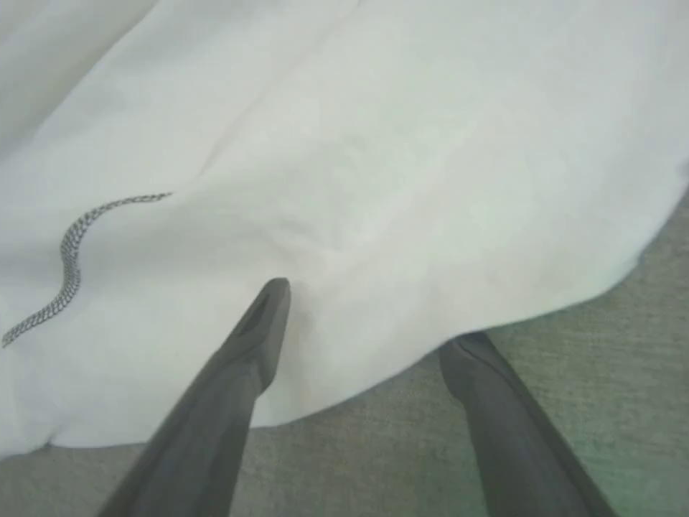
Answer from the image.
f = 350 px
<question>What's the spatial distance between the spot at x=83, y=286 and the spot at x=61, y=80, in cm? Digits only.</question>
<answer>11.4</answer>
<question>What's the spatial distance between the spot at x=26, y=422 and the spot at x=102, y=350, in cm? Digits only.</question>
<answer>4.6</answer>
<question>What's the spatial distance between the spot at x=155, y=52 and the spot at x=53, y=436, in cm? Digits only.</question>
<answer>16.6</answer>
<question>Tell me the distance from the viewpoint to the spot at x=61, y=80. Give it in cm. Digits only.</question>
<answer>17.5</answer>
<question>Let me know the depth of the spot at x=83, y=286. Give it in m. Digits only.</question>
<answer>0.142</answer>
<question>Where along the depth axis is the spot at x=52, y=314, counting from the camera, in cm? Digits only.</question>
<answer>14.6</answer>
